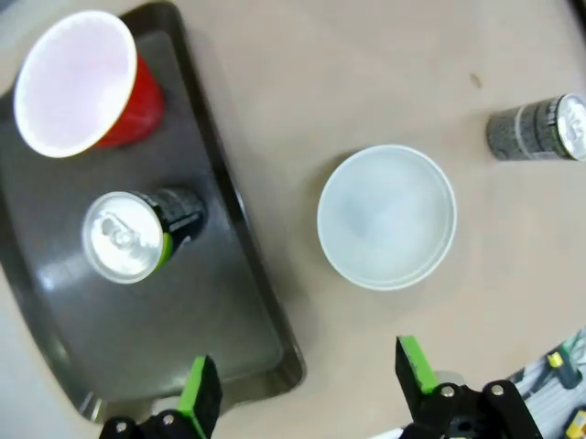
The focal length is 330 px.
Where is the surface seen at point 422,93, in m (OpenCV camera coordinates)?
(0.135, -0.131, 0.291)

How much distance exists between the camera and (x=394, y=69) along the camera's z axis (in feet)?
0.929

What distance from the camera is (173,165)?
27.0 centimetres

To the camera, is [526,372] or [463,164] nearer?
[463,164]

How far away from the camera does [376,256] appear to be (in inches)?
11.75

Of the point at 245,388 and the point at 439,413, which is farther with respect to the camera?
the point at 245,388

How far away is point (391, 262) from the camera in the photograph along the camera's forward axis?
297 millimetres

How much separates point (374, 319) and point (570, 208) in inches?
13.10

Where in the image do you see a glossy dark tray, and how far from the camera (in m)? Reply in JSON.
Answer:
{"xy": [183, 315], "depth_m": 0.296}

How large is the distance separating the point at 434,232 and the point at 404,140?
0.092 meters

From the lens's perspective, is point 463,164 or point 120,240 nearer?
point 120,240

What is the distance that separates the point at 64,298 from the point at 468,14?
53.5cm

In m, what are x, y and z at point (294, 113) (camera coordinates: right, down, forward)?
(0.007, -0.098, 0.278)

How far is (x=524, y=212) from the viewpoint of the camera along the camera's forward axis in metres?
0.329

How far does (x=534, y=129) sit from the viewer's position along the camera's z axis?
21.5cm

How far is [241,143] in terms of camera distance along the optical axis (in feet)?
0.908

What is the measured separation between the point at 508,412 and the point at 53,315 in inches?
14.95

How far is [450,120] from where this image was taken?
299 mm

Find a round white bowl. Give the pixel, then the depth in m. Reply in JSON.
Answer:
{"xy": [385, 216], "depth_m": 0.300}
